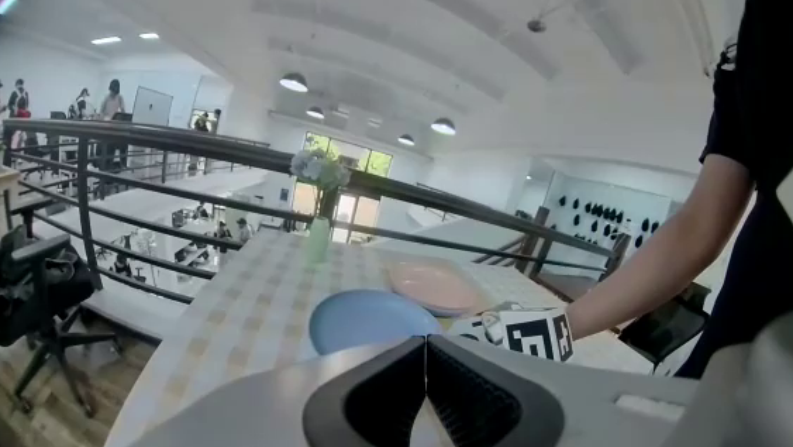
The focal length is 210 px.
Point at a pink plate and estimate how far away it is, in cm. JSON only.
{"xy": [438, 289], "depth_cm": 61.8}
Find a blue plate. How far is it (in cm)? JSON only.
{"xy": [348, 319], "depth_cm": 38.0}
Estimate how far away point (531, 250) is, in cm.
309.5
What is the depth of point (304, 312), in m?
0.364
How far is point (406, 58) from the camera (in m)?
3.365
